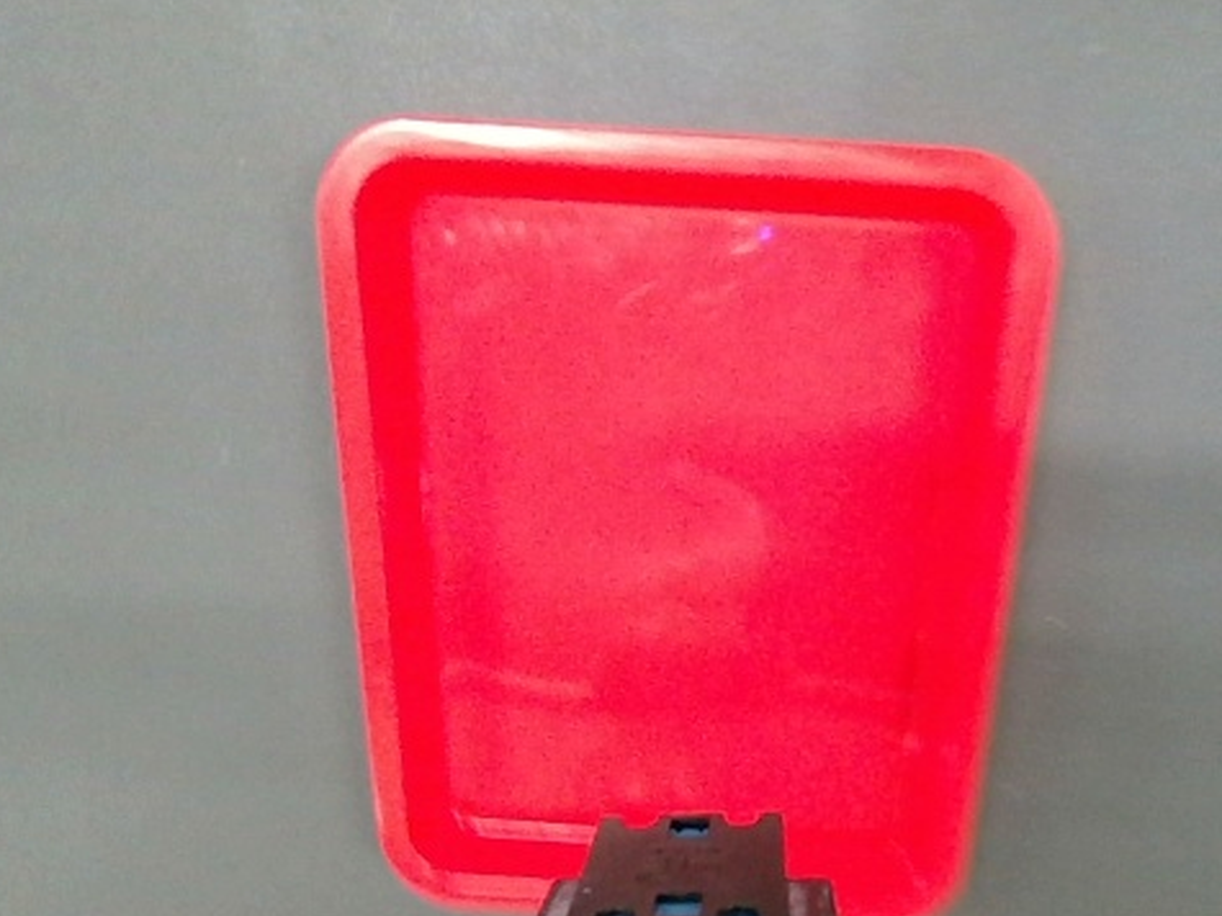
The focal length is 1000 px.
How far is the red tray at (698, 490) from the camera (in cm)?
39.9
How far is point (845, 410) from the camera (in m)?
0.401
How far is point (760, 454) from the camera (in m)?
0.408
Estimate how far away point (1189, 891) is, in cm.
48.4
